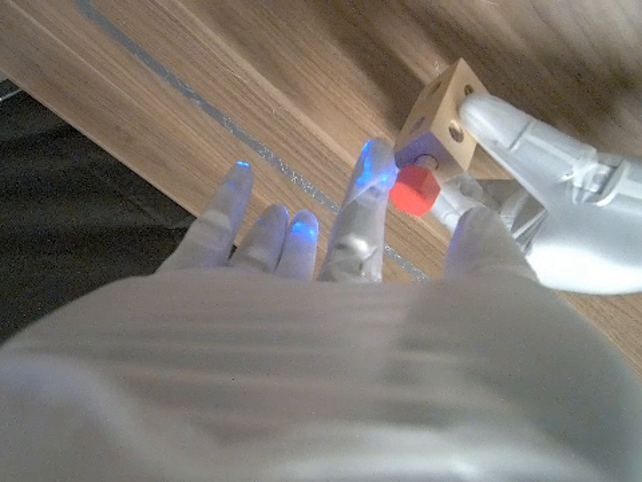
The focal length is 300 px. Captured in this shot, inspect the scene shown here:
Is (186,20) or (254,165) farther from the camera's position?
(254,165)

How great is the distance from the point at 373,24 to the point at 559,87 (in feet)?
0.517

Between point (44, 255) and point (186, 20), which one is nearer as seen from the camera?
point (186, 20)

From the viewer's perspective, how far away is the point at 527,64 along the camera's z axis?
25.2 centimetres

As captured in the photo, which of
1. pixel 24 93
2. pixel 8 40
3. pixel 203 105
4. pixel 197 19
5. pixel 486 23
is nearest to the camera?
pixel 486 23

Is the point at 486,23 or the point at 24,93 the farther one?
the point at 24,93

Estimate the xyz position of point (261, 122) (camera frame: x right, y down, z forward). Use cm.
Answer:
(-7.5, -13.6, 37.3)

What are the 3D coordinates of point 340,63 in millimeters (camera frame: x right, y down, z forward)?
(18, -157, 294)

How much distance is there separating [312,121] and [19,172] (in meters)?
0.501

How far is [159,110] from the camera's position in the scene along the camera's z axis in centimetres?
41.9

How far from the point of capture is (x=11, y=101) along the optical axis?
19.79 inches

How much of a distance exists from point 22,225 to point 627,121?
741 millimetres

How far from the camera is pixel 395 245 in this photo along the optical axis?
1.440 ft

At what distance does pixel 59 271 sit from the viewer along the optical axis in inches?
17.65

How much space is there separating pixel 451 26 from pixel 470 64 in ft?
0.109

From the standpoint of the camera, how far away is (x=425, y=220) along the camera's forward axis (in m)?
0.388

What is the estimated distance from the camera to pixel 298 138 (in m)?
0.370

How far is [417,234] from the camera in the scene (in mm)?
409

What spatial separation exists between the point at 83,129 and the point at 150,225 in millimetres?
191

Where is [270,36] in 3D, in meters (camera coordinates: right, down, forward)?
(-0.051, -0.186, 0.299)

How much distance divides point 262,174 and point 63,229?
34.9 centimetres

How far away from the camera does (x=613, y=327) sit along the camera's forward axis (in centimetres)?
40.2

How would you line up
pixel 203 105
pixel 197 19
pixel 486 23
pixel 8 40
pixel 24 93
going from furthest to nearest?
pixel 24 93 > pixel 8 40 > pixel 203 105 > pixel 197 19 > pixel 486 23
